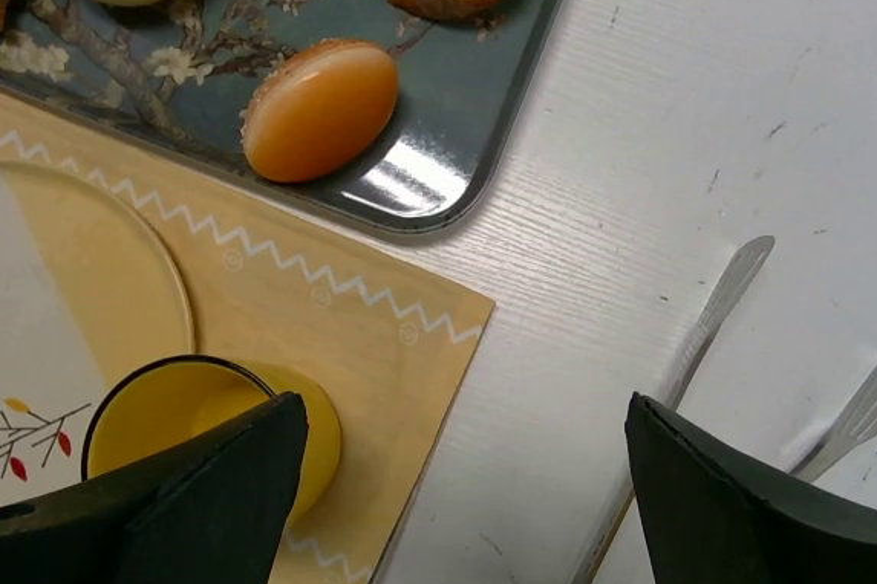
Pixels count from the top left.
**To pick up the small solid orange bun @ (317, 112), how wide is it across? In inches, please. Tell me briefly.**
The small solid orange bun @ (317, 112) measures 2.1 inches across.

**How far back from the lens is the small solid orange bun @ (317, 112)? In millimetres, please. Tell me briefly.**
In camera coordinates, the small solid orange bun @ (317, 112) has a depth of 275 millimetres.

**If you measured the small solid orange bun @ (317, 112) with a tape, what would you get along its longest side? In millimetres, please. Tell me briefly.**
Measured end to end, the small solid orange bun @ (317, 112) is approximately 83 millimetres.

